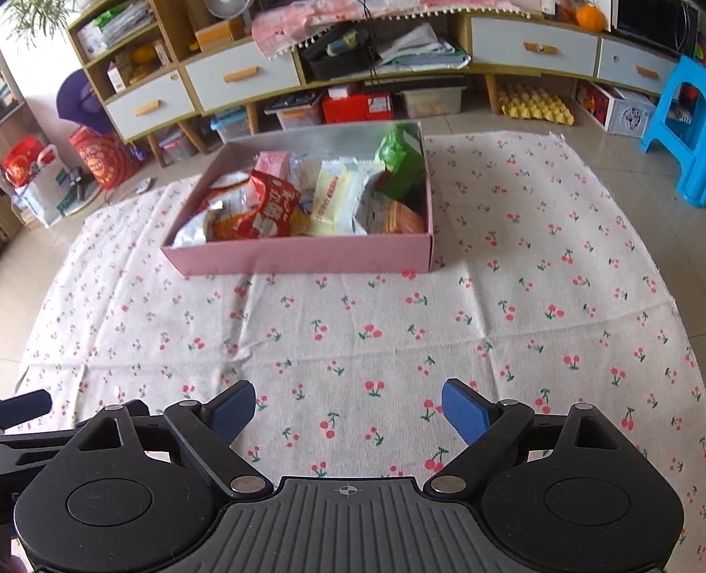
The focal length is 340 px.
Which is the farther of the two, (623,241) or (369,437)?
(623,241)

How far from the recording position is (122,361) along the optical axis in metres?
0.28

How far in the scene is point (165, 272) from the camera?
34.4 centimetres

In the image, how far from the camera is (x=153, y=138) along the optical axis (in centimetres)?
112.2

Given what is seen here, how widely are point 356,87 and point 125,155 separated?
1.05 meters

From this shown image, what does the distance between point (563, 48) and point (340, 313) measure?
117.8 centimetres

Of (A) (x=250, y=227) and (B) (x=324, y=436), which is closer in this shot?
(B) (x=324, y=436)

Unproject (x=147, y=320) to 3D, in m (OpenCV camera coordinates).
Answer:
(-0.212, 0.033, 0.306)

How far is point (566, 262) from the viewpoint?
270 millimetres

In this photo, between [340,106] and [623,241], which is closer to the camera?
[623,241]

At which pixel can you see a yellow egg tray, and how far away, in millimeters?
(536, 108), 999 millimeters

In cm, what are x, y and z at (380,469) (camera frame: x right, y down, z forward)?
(1.8, 11.8, 19.9)

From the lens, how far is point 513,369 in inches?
8.83

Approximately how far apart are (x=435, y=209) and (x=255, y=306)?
0.653ft

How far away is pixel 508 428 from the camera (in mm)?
74

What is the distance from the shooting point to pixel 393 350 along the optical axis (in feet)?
0.82

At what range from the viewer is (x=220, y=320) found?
11.37 inches

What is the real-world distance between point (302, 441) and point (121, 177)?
1.58m
